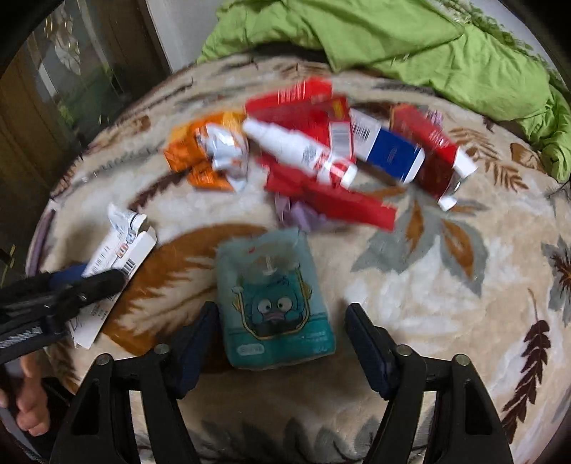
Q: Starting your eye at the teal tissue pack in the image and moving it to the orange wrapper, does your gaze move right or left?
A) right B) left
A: B
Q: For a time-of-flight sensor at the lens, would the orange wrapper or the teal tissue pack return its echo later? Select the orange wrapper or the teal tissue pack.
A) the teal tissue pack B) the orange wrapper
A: B
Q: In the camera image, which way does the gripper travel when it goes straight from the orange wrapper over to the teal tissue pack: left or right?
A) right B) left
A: A
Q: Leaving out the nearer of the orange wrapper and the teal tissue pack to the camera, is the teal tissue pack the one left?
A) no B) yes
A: A
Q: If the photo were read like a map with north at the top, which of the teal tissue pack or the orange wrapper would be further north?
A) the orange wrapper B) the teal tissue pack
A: A
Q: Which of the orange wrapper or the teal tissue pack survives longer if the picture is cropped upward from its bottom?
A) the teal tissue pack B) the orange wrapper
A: B
